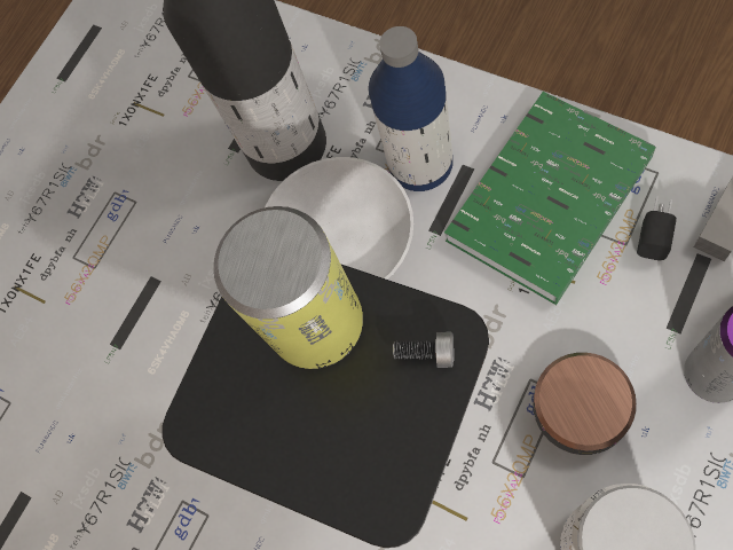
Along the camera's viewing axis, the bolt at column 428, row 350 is 52.1 centimeters out.
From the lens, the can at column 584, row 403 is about 69.1 centimeters away.
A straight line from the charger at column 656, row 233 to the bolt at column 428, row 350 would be 31.7 centimeters long.
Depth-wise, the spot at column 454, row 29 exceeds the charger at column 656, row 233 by 119.8 centimeters.
